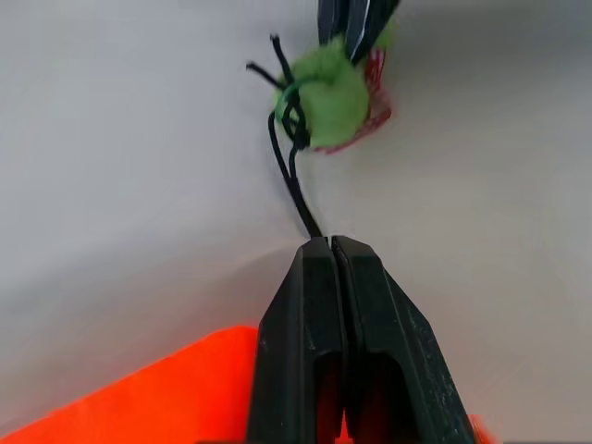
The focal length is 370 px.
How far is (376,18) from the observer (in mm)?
138

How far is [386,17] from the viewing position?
5.51 inches

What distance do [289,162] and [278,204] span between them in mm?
18

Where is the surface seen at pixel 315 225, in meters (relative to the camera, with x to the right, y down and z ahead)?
(0.007, 0.001, 0.129)

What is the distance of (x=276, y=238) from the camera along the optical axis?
12.9cm

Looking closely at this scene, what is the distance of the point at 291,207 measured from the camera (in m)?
0.135

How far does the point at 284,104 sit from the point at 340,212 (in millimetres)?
43

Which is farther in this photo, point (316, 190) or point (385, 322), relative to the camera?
point (316, 190)

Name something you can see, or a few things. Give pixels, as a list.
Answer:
- black cord [291, 179]

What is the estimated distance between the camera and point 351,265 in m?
0.075

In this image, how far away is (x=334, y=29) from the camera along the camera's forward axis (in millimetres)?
144

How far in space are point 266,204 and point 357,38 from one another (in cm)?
7.3

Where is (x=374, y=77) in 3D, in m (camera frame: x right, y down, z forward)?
(0.033, -0.063, 0.155)

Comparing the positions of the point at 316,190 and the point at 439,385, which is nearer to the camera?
the point at 439,385

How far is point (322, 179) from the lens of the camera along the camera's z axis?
140 mm

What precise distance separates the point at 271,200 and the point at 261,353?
3.25 inches

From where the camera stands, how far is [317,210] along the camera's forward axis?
0.134m
